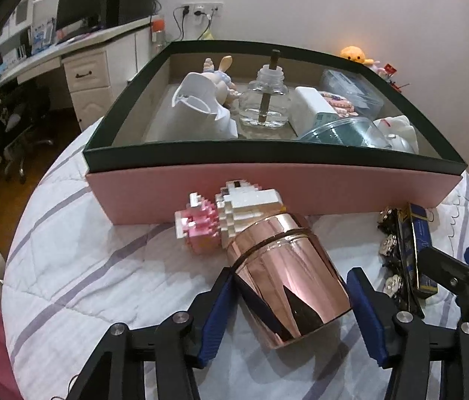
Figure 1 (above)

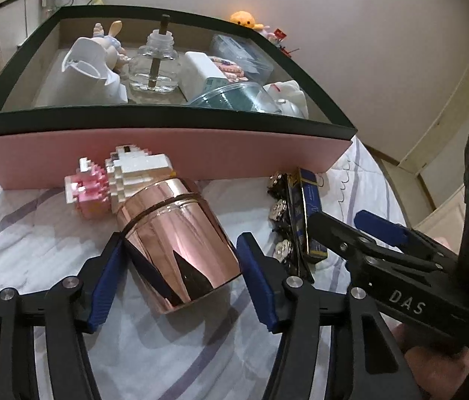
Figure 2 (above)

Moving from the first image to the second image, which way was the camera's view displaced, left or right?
Right

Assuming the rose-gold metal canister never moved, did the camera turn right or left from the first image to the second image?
Right

